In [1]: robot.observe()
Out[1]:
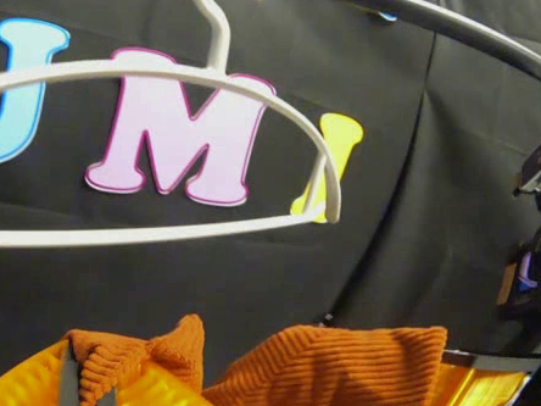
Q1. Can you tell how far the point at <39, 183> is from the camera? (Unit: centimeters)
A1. 60.9

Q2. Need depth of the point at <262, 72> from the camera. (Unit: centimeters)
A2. 75.3

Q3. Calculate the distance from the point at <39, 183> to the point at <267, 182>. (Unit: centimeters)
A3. 48.0

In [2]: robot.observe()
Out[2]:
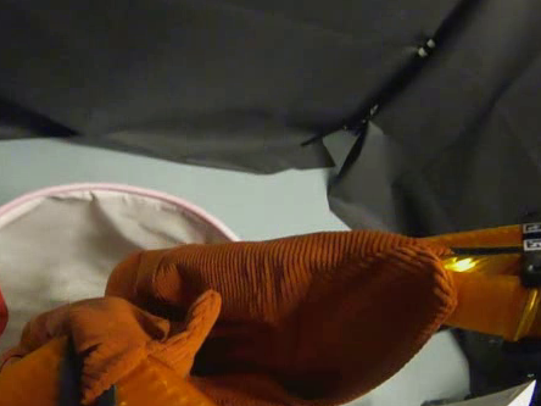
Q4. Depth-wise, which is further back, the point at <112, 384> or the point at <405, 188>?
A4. point at <405, 188>

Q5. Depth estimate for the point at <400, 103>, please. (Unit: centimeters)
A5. 74.1

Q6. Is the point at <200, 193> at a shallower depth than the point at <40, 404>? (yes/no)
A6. no

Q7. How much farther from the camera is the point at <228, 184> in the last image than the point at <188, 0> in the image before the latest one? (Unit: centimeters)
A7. 37.9

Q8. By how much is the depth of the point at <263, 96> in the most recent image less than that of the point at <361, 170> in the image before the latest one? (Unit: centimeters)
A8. 24.8

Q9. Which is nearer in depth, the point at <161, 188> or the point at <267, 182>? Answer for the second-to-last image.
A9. point at <161, 188>

